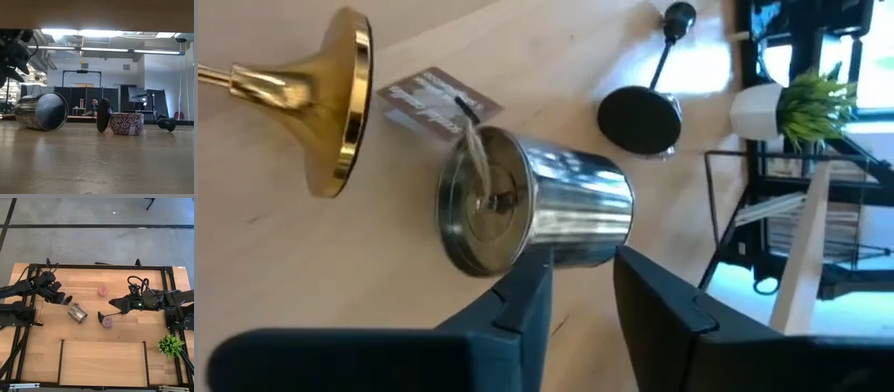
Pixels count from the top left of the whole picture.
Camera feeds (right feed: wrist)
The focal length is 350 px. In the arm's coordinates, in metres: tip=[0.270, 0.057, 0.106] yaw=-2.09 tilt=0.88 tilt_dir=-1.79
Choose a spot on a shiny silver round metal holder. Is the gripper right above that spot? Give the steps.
Shiny silver round metal holder: pixel (529, 203)
Where the gripper would land: (400, 219)
Gap right in the image ≈ 0.023 m
Gap up in the image ≈ 0.012 m
Image right, in the arm's axes = (cos(yaw), sin(yaw)) = (cos(-2.09), sin(-2.09)) = (-0.496, -0.868)
Image up, in the arm's axes = (-sin(yaw), cos(yaw)) = (0.868, -0.496)
Move = gap right × image right + gap up × image up = 0.023 × (-0.496, -0.868) + 0.012 × (0.868, -0.496) = (-0.001, -0.026) m
Target = tip + move = (0.270, 0.057) + (-0.001, -0.026) = (0.269, 0.031) m
Distance to move = √((-0.001)² + (-0.026)²) = 0.026 m
Lined up (within 0.02 m)? 0.026 ≥ 0.02, so no
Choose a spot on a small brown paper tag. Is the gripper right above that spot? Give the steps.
Small brown paper tag: pixel (430, 97)
Where the gripper would land: (400, 219)
Gap right in the image ≈ 0.019 m
Gap up in the image ≈ 0.065 m
Image right, in the arm's axes = (cos(yaw), sin(yaw)) = (cos(-2.09), sin(-2.09)) = (-0.496, -0.868)
Image up, in the arm's axes = (-sin(yaw), cos(yaw)) = (0.868, -0.496)
Move = gap right × image right + gap up × image up = 0.019 × (-0.496, -0.868) + 0.065 × (0.868, -0.496) = (0.047, -0.049) m
Target = tip + move = (0.270, 0.057) + (0.047, -0.049) = (0.317, 0.008) m
Distance to move = √(0.047² + (-0.049)²) = 0.068 m
Lined up (within 0.02 m)? 0.068 ≥ 0.02, so no
